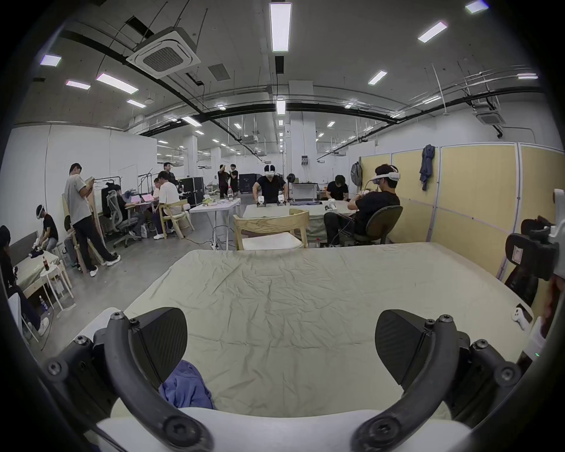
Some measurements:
how about pixel (164, 252), is it farther than 90 cm from the camera
Reply YES or NO.
YES
Depth to pixel (315, 180), please. Answer in a sentence.
It's 640 cm away.
Which one is deeper in the image, pixel (177, 101) or pixel (144, 187)? Answer in a sentence.
Pixel (177, 101) is further away.
Estimate the camera's range to pixel (358, 338). Tell me briefly.
Somewhere near 41 cm.
Pixel (241, 260) and pixel (176, 288): which of them is farther from the lens? Tell me briefly.
Looks like pixel (241, 260).
What's the 3D distance pixel (358, 338) to pixel (176, 288)? Answer in a sentence.
I get 78 cm.
